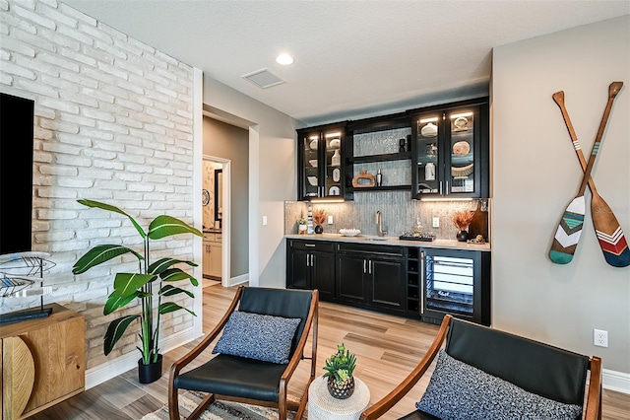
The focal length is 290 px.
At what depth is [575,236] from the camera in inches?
90.5

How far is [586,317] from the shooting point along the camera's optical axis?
91.0 inches

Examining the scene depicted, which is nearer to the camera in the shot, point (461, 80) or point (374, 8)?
point (374, 8)

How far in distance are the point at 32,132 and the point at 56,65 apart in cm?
68

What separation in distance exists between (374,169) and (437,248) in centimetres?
167

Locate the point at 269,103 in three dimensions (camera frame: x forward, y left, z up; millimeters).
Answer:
(4094, 649, 1515)

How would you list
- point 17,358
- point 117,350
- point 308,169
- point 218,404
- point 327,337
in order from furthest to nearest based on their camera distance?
point 308,169
point 327,337
point 117,350
point 218,404
point 17,358

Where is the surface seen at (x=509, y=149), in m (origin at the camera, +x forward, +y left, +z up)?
(2.61, -1.76, 0.55)

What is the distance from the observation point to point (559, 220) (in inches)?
94.7

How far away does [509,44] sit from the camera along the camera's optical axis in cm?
260

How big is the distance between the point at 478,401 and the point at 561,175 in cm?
209

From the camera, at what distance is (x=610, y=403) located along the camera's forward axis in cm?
207

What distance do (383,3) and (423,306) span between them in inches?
125

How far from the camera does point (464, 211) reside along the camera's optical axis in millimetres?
3861

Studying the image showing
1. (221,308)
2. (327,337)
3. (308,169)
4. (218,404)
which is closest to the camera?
(218,404)

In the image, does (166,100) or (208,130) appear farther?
(208,130)

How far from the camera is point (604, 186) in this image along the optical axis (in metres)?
2.26

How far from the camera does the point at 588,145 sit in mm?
2312

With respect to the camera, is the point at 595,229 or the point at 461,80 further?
the point at 461,80

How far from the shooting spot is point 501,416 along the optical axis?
3.84ft

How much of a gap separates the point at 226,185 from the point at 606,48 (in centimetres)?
488

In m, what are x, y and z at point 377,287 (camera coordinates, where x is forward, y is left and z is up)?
(3.85, -0.83, -1.03)

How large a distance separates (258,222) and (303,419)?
8.48 ft
